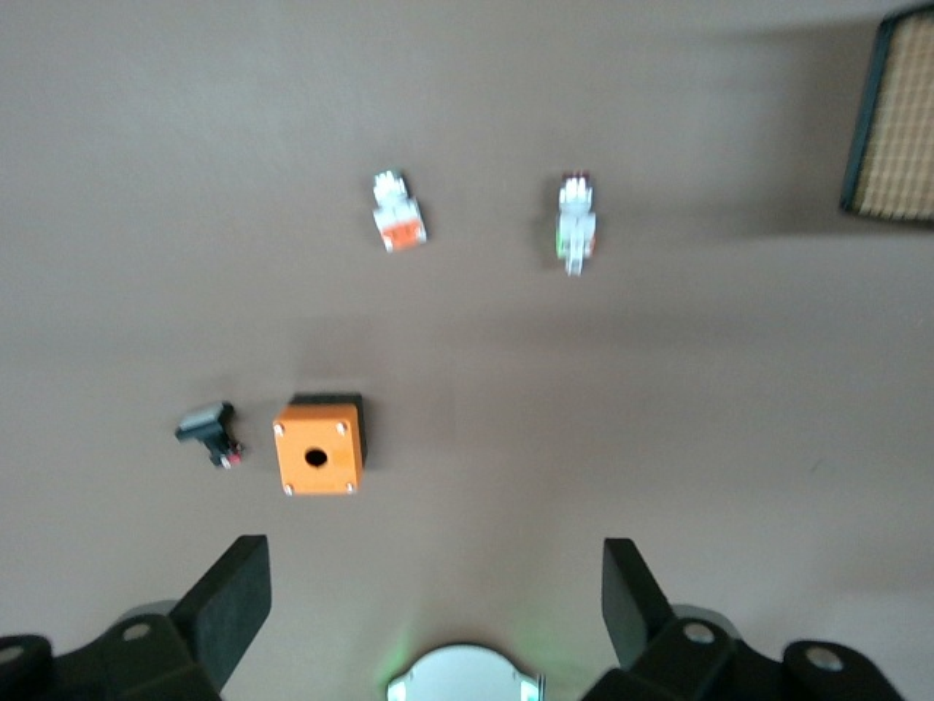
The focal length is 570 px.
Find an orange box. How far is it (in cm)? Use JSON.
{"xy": [318, 430], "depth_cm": 52.1}
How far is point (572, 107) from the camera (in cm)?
48.4
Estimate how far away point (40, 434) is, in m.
0.589
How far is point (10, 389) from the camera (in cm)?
57.0
